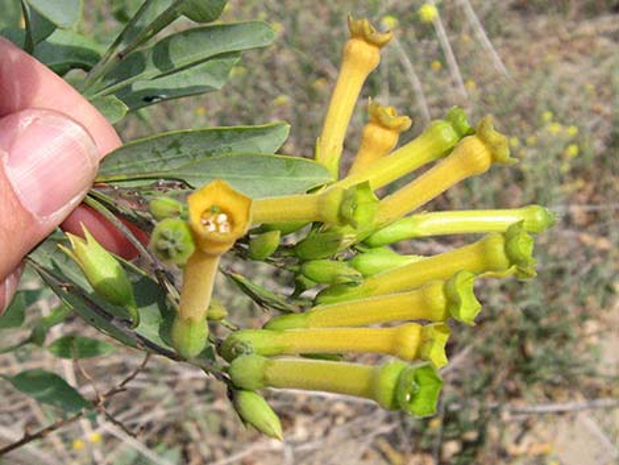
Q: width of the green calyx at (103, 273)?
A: It's about 6 mm across.
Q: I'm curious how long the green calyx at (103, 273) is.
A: 19 mm end to end.
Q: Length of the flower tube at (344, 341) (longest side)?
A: Around 37 mm long.
